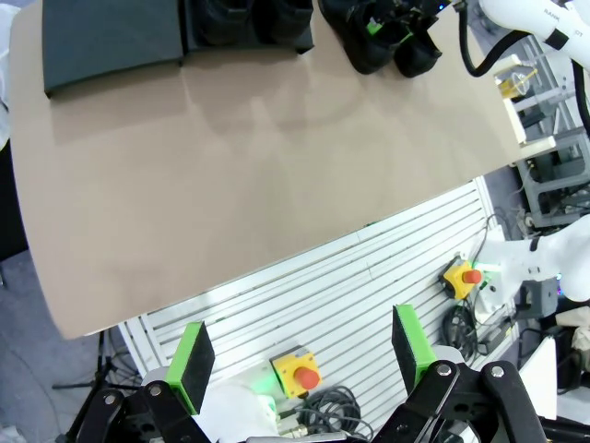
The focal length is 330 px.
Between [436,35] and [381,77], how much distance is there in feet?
0.991

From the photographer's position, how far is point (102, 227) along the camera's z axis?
0.419 metres

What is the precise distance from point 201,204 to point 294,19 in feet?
0.988

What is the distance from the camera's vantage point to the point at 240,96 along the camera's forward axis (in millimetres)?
518

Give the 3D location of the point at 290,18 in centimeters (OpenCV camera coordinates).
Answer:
(-1.2, -29.2, 40.6)

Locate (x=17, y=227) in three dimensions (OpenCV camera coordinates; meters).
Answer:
(-0.839, -0.001, 0.738)

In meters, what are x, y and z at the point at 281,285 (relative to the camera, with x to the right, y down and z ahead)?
(-0.035, 0.116, 0.664)

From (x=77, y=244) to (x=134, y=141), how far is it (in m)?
0.172

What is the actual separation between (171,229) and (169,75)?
0.249 m

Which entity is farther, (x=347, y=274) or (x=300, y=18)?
(x=347, y=274)

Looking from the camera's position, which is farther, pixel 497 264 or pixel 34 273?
pixel 34 273

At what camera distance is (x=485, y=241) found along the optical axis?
0.886 m

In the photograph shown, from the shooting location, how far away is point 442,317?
82.7cm

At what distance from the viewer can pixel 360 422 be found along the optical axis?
650mm

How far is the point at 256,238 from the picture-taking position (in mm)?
509

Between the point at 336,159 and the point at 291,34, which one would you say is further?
the point at 336,159

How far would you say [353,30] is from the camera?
22.16 inches

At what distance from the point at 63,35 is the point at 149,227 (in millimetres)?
319

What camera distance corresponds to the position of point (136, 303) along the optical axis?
0.429 meters

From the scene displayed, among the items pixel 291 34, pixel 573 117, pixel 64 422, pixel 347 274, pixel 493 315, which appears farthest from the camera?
pixel 573 117

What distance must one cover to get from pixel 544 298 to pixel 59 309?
2.250 metres

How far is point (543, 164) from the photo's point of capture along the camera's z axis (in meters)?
2.173

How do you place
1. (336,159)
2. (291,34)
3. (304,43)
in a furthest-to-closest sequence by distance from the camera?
(336,159), (304,43), (291,34)
